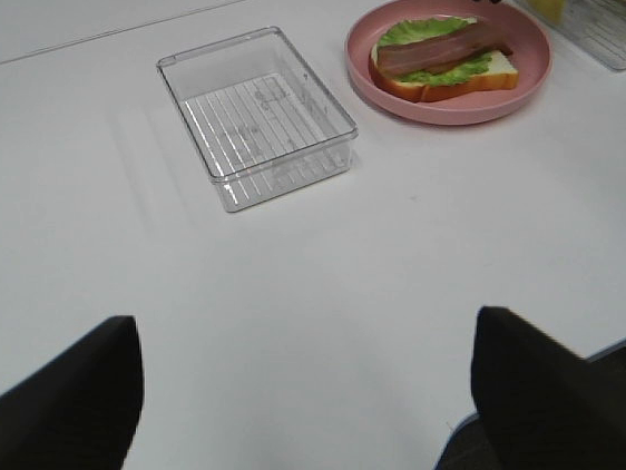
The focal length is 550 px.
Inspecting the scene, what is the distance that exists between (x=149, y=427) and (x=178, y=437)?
21 mm

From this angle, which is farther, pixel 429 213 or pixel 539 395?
pixel 429 213

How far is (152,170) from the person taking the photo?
1.670ft

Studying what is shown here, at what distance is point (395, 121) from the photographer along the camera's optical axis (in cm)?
54.0

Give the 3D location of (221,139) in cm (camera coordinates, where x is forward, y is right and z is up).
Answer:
(53.3, -9.0, 9.3)

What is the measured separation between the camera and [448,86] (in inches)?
21.12

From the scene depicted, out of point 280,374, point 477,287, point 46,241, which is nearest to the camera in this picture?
point 280,374

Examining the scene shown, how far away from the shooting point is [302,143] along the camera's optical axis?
52.6 cm

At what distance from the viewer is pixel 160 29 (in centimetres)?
66.1

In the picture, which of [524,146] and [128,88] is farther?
[128,88]

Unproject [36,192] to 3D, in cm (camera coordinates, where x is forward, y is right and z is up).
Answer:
(49.8, -25.2, 3.9)

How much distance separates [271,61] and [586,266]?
1.205 ft

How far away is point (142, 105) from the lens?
0.57 meters

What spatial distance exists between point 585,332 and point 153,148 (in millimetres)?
400

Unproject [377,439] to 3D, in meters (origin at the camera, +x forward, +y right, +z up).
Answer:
(0.353, 0.040, -0.127)

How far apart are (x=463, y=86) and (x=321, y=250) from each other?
0.23m

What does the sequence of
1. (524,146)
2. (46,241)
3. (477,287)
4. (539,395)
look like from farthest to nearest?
(524,146) > (46,241) > (477,287) > (539,395)

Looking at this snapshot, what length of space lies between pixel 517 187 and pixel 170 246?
30.0cm

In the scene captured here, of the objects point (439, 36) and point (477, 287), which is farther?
point (439, 36)

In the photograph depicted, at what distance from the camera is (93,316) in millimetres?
415

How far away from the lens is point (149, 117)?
55.8cm

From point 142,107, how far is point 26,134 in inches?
4.56

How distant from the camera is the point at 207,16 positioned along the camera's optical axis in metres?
0.68
